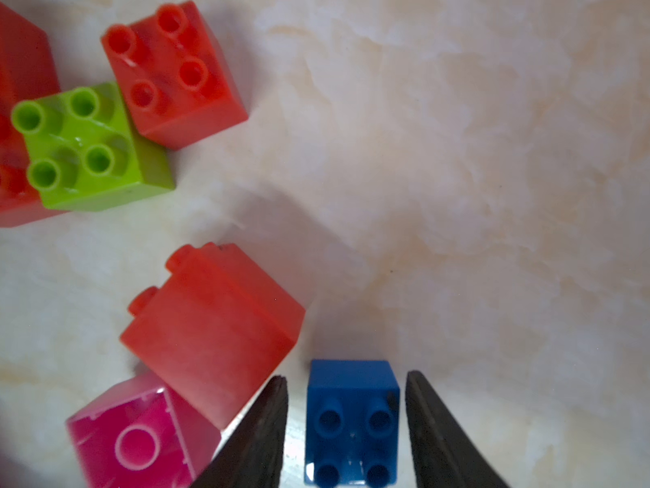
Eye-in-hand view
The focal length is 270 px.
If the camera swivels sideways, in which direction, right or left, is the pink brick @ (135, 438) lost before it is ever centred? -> right
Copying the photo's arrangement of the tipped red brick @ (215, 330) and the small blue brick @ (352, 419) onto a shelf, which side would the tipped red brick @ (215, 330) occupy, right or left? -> left
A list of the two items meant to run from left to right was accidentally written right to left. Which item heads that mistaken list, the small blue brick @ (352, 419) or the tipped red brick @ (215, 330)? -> the small blue brick
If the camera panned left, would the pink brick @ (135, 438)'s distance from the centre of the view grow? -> no
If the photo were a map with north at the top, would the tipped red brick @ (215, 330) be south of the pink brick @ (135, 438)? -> no
